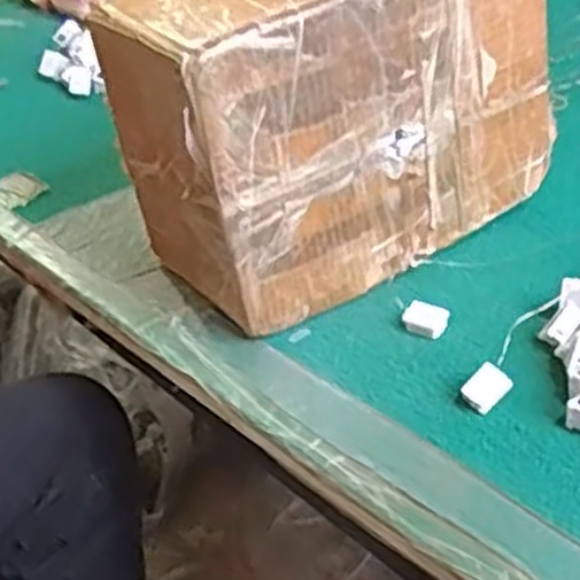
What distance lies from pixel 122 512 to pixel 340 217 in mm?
352

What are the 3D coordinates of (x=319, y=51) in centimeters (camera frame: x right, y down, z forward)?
(1.9, -13.8, 54.9)

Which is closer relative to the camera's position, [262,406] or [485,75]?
[262,406]

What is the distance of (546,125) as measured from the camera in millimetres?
690

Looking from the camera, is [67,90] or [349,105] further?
[67,90]

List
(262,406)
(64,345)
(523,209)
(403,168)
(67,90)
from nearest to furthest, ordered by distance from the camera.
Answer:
(262,406), (403,168), (523,209), (67,90), (64,345)

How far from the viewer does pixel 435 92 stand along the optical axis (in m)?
0.612

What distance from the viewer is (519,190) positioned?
27.74 inches

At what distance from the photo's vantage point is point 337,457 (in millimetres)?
530

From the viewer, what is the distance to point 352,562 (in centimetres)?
103.0

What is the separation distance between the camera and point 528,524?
470mm

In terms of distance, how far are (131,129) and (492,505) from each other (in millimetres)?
343

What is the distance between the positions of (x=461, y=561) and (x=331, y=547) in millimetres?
616

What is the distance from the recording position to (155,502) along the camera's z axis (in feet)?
3.967

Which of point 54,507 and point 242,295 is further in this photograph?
point 54,507

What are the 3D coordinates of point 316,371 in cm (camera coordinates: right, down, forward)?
(1.8, 5.4, 59.5)

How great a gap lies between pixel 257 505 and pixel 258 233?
771 millimetres

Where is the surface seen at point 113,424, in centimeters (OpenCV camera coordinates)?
(-14.3, 11.0, 73.7)

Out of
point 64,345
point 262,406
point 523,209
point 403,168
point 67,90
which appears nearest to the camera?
point 262,406

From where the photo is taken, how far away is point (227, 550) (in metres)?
1.246

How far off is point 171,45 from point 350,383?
0.745 feet

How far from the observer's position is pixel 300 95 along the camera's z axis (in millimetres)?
553

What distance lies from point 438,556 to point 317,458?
100mm
